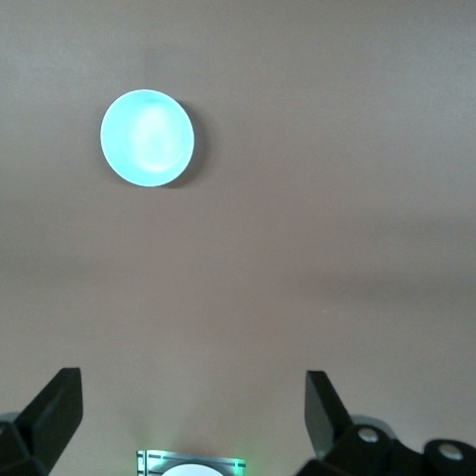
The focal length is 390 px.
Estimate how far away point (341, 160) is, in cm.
51.8
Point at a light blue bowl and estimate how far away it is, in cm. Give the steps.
Position in the image: (146, 126)
Edge pixels: (112, 103), (181, 172)
Span in pixels = sqrt((181 - 112)^2 + (172 - 103)^2) = 98 px
Real span ≈ 12.1 cm
Distance = focal length * real span / span in pixels = 390 * 12.1 / 98 = 48.2 cm
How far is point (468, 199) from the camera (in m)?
0.521
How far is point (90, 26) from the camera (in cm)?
49.1
